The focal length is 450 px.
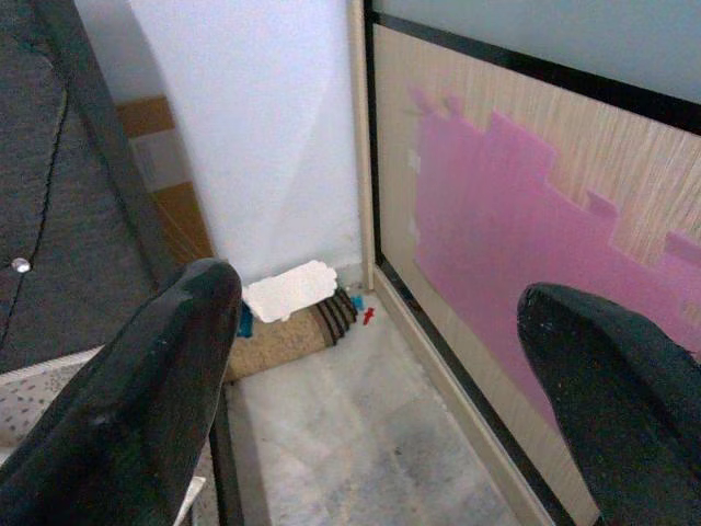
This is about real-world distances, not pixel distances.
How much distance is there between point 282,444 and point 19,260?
23.22 inches

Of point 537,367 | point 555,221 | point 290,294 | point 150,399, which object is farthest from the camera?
point 290,294

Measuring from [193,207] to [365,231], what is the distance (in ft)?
1.394

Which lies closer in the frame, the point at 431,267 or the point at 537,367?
the point at 537,367

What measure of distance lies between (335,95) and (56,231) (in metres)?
0.631

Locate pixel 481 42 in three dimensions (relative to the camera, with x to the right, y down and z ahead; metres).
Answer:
(0.164, -0.282, 0.563)

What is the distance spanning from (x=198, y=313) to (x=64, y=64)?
21.77 inches

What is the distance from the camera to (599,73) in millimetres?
415

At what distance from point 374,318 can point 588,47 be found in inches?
33.04

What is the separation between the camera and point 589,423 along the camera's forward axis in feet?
0.253

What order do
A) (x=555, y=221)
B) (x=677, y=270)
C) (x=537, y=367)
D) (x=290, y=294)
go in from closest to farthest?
(x=537, y=367) → (x=677, y=270) → (x=555, y=221) → (x=290, y=294)

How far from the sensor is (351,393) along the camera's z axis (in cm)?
99.3

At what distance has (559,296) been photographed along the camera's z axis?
0.281 feet

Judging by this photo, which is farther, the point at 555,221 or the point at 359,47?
the point at 359,47

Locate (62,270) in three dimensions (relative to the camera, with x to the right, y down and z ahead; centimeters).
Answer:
(-38.8, 0.8, 59.5)

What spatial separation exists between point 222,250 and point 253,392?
1.124 feet

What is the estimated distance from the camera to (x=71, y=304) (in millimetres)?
624

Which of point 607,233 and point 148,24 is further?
point 148,24

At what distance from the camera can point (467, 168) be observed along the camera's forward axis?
658mm

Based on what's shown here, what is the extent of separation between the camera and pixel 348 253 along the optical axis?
1220 millimetres

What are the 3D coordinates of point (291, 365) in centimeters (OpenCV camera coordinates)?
(-14.5, 24.4, 107.0)

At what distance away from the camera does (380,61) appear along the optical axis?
0.860m

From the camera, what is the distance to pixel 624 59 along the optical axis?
389mm
